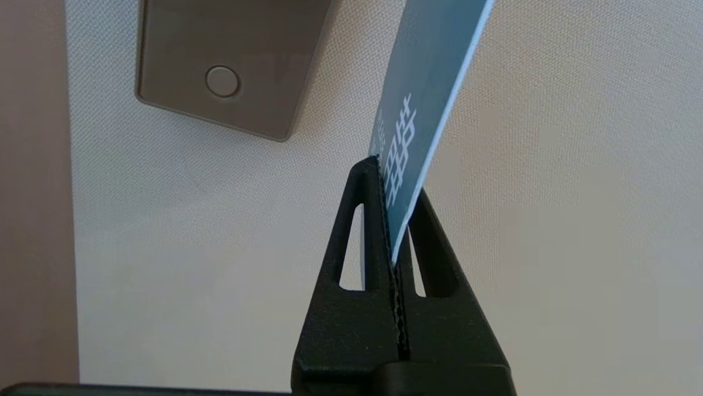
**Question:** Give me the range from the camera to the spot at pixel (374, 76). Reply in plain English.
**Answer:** Around 7.5 inches.

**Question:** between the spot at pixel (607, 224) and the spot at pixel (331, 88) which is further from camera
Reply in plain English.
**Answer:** The spot at pixel (607, 224) lies farther out.

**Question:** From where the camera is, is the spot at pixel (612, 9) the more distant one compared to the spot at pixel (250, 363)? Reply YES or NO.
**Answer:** NO

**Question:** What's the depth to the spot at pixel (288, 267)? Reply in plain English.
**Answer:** Depth: 10.5 inches.

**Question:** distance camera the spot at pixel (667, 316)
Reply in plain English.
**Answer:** Depth: 11.6 inches.

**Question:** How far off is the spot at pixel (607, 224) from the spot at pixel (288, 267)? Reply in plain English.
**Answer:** I'd say 7.9 inches.

